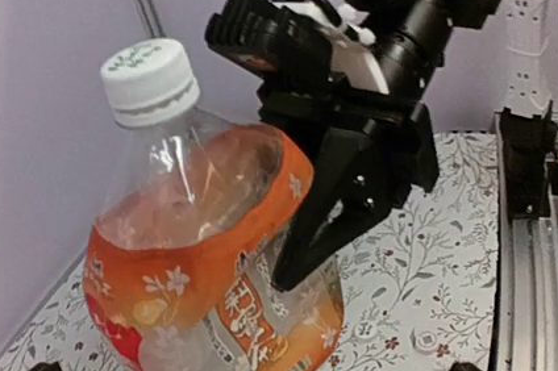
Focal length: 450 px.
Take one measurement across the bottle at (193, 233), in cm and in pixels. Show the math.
True size ≈ 10.9 cm
Endpoints: (101, 330), (286, 137)
Size in pixels = sqrt((286 - 101)^2 + (330 - 137)^2) = 267 px
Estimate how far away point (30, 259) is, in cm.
72.8
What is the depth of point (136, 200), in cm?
15.7
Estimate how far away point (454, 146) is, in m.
0.777
